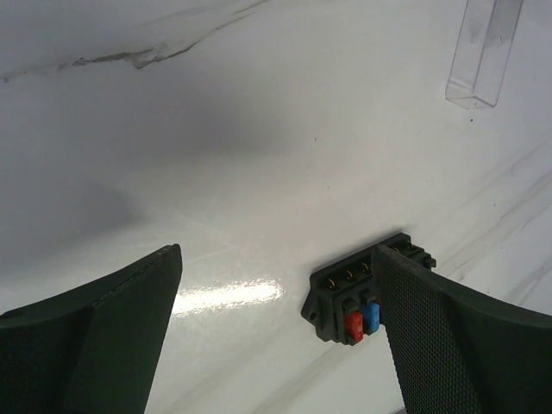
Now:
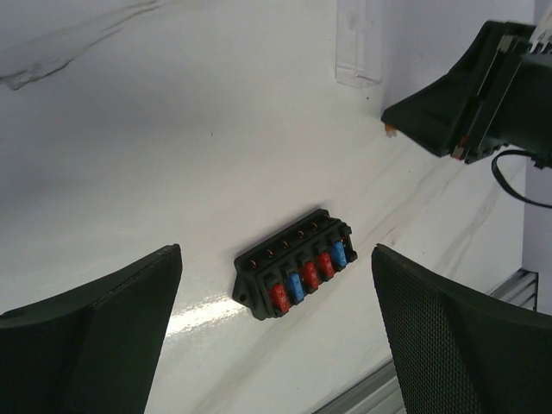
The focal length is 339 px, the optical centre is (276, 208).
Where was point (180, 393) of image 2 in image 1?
[234, 402]
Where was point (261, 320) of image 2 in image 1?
[325, 341]
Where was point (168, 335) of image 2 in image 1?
[235, 341]
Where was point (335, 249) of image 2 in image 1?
hidden
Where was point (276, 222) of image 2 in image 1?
[357, 241]
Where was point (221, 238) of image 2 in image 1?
[302, 251]
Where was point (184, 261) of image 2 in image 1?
[263, 270]
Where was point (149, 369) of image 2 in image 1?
on the gripper
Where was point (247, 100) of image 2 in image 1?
[355, 108]
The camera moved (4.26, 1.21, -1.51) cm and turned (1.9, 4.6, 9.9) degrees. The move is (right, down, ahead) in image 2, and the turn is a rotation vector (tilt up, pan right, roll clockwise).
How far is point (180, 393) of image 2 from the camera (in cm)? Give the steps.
Same point in image 1: (234, 402)
Lens distortion: small
Without the rotation = (234, 402) rotated by (-1.9, -4.6, -9.9) degrees = (241, 426)
Disparity in x = 241 - 180 = 61 px
Pixels from centre = 241 - 276 = -35 px
Depth = (focal length * move right - pixels from centre * move ahead) / disparity = (339 * 4.26 - (-35) * (-1.51)) / 61 = (1444.14 - 52.85) / 61 = 1391.29 / 61 = 22.8 cm
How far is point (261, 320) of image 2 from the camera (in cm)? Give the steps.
Same point in image 1: (325, 341)
Lens distortion: small
Without the rotation = (325, 341) rotated by (-1.9, -4.6, -9.9) degrees = (321, 344)
Disparity in x = 321 - 261 = 60 px
Pixels from centre = 321 - 276 = 45 px
Depth = (focal length * move right - pixels from centre * move ahead) / disparity = (339 * 4.26 - 45 * (-1.51)) / 60 = (1444.14 - (-67.95)) / 60 = 1512.09 / 60 = 25.2 cm
